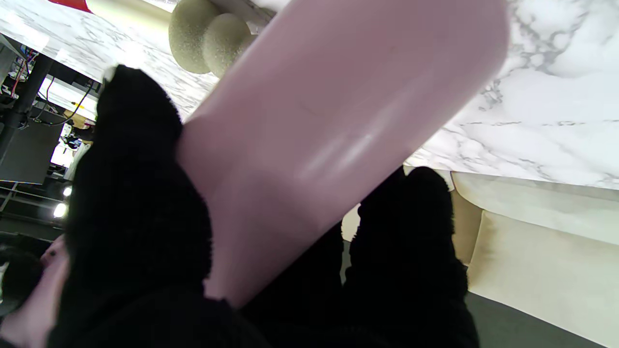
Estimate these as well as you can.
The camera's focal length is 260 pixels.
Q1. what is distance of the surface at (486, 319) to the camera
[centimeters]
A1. 43.7 cm

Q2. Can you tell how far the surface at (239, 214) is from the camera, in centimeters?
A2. 8.6 cm

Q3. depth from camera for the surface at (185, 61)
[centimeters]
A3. 22.2 cm

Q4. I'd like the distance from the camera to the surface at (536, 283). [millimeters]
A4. 410 mm

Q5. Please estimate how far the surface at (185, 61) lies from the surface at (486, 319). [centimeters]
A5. 56.5 cm

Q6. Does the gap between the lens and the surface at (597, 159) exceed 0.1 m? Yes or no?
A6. Yes

